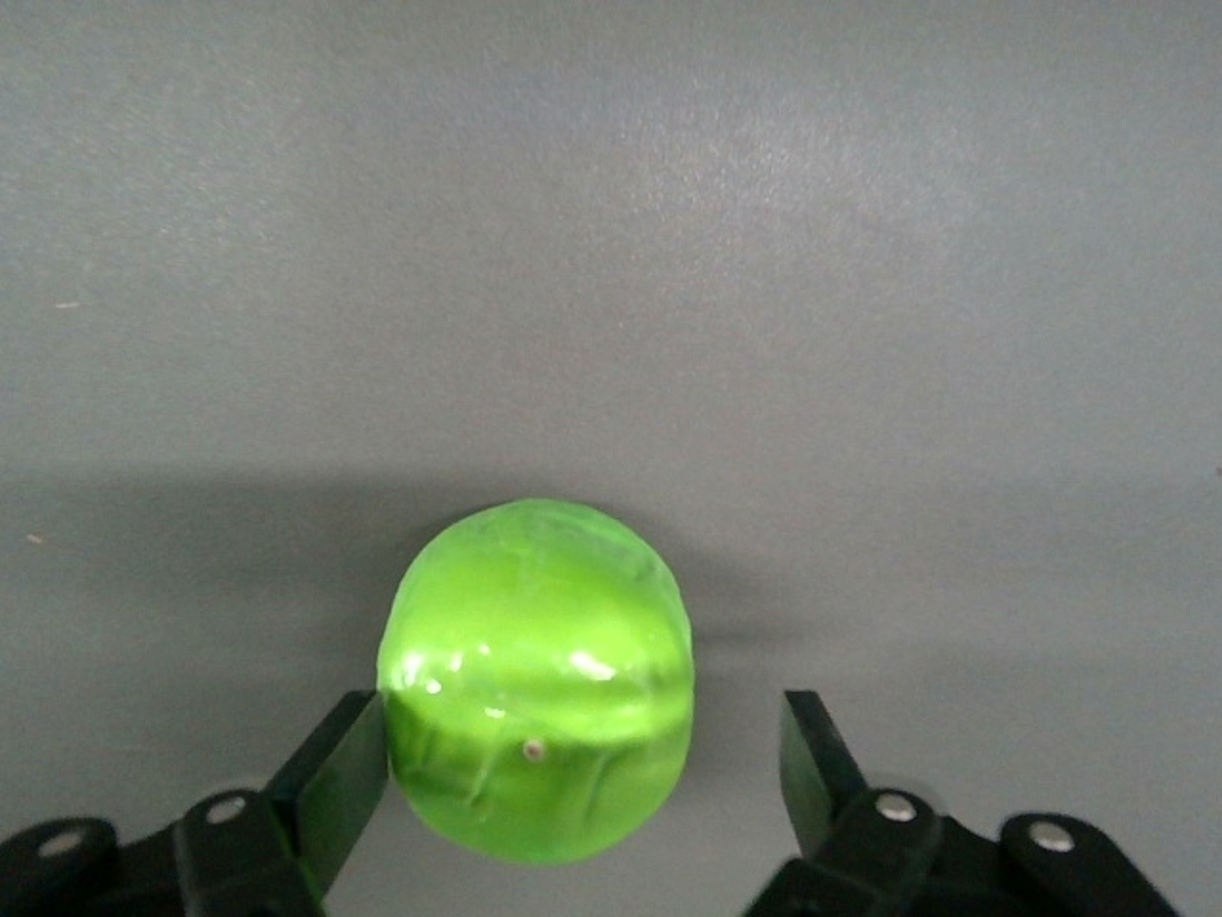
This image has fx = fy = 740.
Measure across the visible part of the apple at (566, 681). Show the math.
Real size ≈ 6.6 cm
Edges: (377, 681), (695, 681)
Size in pixels = 695 − 377 = 318 px
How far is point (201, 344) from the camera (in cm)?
19.3
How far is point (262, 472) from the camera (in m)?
0.199
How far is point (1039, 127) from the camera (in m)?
0.201
